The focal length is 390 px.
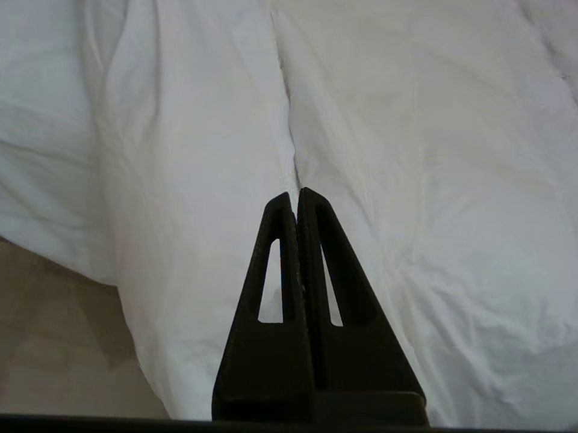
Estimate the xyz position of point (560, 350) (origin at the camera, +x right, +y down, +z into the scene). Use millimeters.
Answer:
(422, 209, 630)

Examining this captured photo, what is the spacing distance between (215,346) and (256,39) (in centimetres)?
34.2

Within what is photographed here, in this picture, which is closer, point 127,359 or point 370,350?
point 370,350

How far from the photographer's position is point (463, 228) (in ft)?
1.864

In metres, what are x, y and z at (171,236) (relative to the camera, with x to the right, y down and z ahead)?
(-0.112, 0.019, 0.367)

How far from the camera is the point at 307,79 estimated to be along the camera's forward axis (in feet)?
1.501

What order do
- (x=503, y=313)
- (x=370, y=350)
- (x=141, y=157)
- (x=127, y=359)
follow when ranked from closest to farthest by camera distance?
1. (x=370, y=350)
2. (x=141, y=157)
3. (x=503, y=313)
4. (x=127, y=359)

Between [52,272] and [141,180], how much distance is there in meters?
0.621

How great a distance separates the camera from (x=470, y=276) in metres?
0.564

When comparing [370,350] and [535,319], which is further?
[535,319]

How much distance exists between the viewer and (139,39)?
39.2 centimetres

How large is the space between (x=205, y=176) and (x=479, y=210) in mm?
417

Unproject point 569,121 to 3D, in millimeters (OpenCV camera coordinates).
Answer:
(616, -208, 897)

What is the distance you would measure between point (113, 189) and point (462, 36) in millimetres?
853

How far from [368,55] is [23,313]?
84.0cm

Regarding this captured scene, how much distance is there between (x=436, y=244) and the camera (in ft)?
1.788

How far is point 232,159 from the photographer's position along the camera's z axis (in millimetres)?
400

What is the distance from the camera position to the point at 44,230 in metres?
0.549

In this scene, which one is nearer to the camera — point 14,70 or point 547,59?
point 14,70

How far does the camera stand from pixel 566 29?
115.9 centimetres

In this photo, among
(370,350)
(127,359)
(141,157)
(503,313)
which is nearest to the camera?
(370,350)

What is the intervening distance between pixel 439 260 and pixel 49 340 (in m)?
0.760

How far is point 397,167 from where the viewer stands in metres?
0.550
